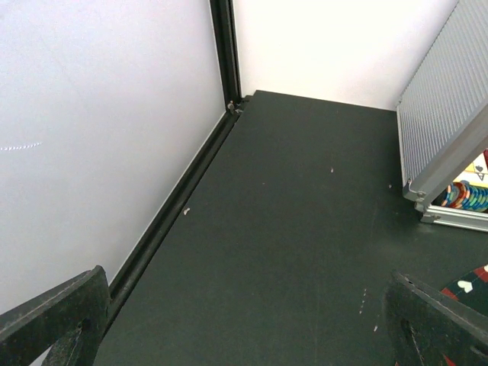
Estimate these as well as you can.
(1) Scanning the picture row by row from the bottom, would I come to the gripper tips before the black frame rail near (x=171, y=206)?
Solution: Yes.
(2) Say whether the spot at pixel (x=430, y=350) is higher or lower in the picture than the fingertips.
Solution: Lower.
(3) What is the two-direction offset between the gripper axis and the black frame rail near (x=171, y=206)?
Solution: 12.4 centimeters to the left and 16.8 centimeters down.
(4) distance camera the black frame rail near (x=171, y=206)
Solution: About 48.4 centimeters.
